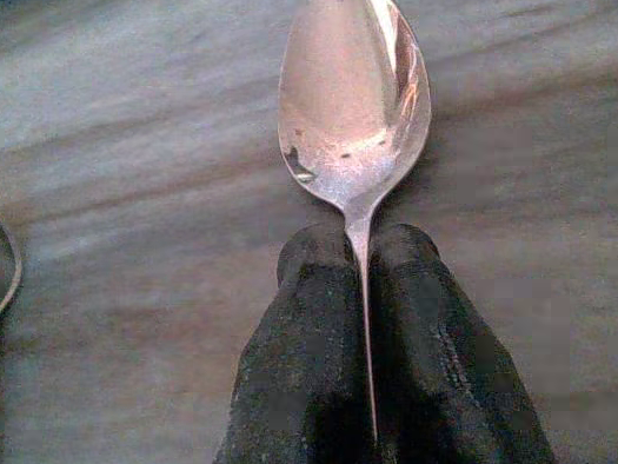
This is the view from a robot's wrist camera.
<question>From where this photo was taken, how far away is point (281, 216) in inches?</question>
<answer>4.7 inches</answer>
<question>I'm checking: the spoon at (353, 93) further than 11 inches from the camera?</question>
<answer>no</answer>
<question>Point (179, 298) nearer to the lens than point (24, 38)?</question>
<answer>yes</answer>
<question>depth from camera for point (303, 369)
Measure in inches.</question>
<answer>2.4 inches</answer>
<question>How far is point (24, 38) to the spoon at (353, 93) in inches?</question>
<answer>9.0 inches</answer>
<question>For this photo, is point (98, 276) or point (53, 167) closer to the camera?</question>
<answer>point (98, 276)</answer>
<question>What distance is there between point (281, 216) and point (179, 298) in inches?</question>
<answer>1.3 inches</answer>
<question>How far is point (98, 276) away from point (303, 369) in inches?</question>
<answer>3.7 inches</answer>
